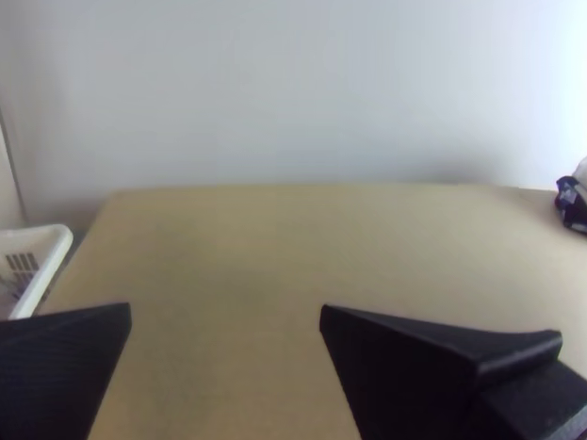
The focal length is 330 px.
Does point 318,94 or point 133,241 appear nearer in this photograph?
point 133,241

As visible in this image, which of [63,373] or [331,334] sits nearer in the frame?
[63,373]

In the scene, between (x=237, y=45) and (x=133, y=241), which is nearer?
(x=133, y=241)

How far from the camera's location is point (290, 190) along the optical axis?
581mm

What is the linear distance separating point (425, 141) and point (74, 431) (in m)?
0.808

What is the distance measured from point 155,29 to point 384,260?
589 mm

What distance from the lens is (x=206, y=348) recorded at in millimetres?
286

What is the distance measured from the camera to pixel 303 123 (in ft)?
2.212

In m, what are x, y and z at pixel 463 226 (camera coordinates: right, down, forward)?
(0.296, 0.009, 0.507)

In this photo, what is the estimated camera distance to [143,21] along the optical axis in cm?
51.4

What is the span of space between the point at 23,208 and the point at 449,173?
1.159 metres

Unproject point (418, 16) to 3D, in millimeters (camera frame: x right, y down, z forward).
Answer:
(301, -438, 577)

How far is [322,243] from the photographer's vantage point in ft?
1.464

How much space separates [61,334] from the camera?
55mm

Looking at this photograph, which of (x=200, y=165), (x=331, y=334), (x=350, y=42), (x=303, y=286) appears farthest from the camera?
(x=200, y=165)

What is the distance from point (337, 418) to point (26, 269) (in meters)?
0.546

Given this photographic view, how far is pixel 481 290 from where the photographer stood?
373 millimetres

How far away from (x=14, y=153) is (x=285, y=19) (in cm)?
73.1

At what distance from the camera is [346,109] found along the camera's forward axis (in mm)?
670

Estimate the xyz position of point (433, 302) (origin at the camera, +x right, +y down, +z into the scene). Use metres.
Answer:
(0.171, 0.095, 0.355)

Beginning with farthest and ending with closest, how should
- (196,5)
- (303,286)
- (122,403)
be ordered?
(196,5)
(303,286)
(122,403)

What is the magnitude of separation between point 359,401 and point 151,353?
255 millimetres

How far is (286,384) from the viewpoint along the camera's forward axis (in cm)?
25.9
